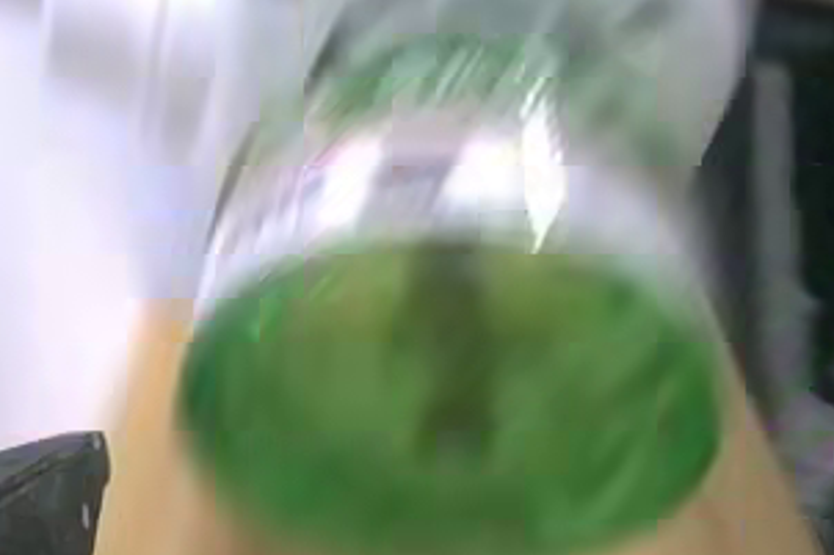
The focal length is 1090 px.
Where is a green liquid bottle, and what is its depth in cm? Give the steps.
Position in the image: (451, 371)
Edge pixels: (205, 280), (694, 280)
Apparent size = 694 - 205 = 489 px
True size ≈ 4.5 cm
Depth = focal length × true size / apparent size = 1090 × 4.5 / 489 = 10.0 cm
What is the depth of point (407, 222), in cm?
9.1
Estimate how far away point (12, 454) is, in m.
0.09
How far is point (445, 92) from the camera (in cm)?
10.4
